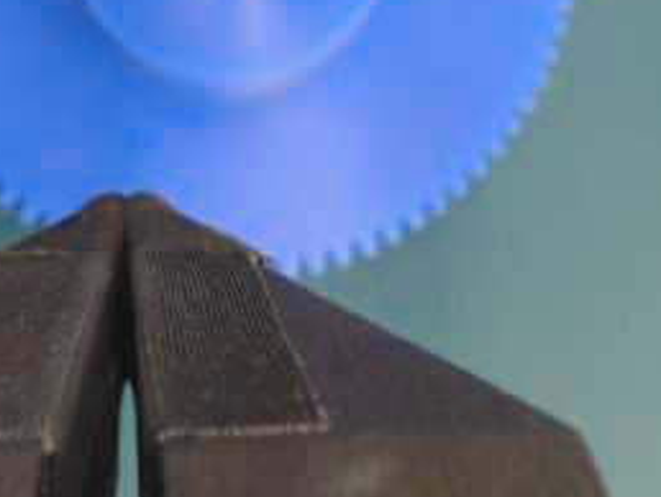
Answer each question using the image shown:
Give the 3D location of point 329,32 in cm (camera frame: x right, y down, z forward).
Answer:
(0.0, -3.9, 29.2)

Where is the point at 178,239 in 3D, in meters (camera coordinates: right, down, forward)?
(-0.014, -0.001, 0.145)

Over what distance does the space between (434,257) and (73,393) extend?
0.211 m

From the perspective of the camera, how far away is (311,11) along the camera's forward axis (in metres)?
0.292

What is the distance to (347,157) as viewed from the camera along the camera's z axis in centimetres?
30.0

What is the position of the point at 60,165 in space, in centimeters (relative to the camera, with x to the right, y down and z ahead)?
(-4.9, -1.5, 29.4)

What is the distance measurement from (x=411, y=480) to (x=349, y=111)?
21.0cm

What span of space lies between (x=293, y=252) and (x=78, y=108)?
4.7 centimetres

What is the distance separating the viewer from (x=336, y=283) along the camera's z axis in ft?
1.034

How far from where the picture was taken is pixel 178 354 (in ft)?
0.376

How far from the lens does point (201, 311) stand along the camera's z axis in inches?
4.87

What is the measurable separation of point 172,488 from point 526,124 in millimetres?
231

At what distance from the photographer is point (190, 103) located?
29.6 centimetres

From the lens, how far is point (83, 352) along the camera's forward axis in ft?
0.387

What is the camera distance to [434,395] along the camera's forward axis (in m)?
0.105

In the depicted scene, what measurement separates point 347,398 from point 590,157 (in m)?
0.224

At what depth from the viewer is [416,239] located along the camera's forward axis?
317 mm

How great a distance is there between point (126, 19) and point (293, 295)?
0.168m
